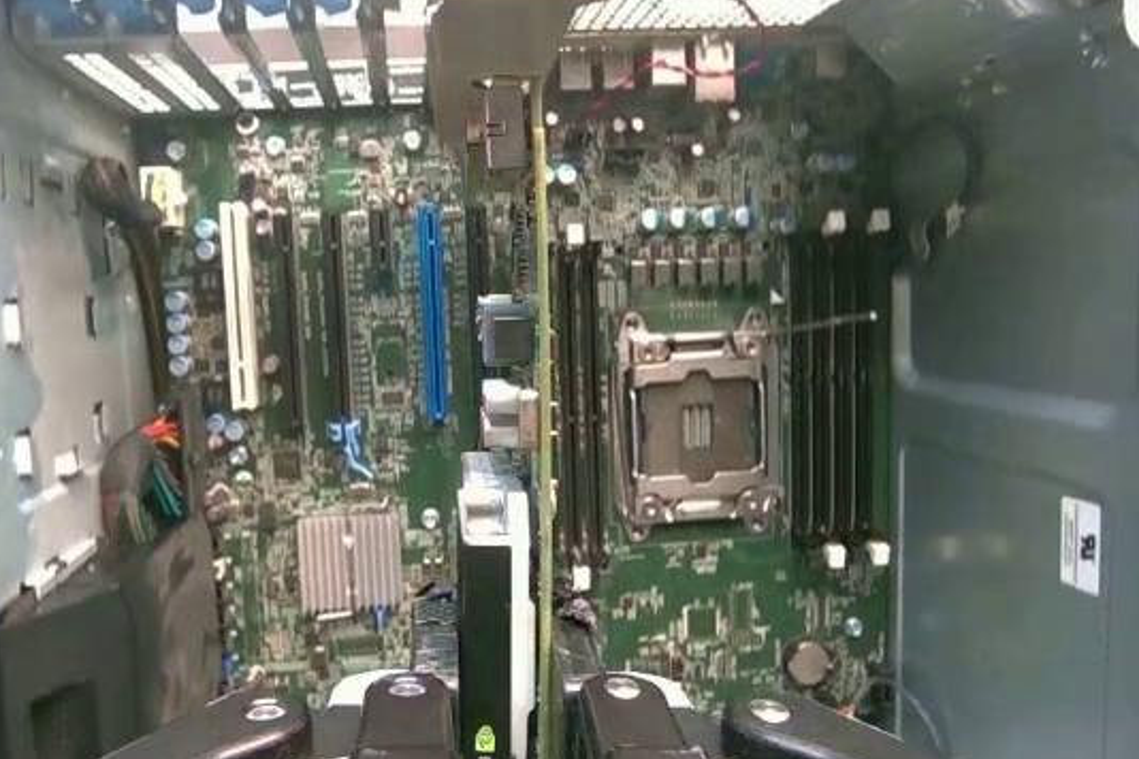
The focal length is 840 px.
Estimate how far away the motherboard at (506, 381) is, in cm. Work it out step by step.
Physical size ≈ 31.2 cm
Opposite edges: (188, 387), (888, 374)
Apparent size = √((888 - 188)² + (387 - 374)²) = 700 px
Depth = focal length × physical size / apparent size = 840 × 31.2 / 700 = 37.4 cm
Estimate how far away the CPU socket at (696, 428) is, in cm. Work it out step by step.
Physical size ≈ 8.3 cm
Opposite edges: (693, 333), (699, 518)
Apparent size = √((699 - 693)² + (518 - 333)²) = 185 px
Depth = focal length × physical size / apparent size = 840 × 8.3 / 185 = 37.7 cm
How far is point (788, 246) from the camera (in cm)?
37.3
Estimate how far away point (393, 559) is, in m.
0.370
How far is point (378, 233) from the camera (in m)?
0.357
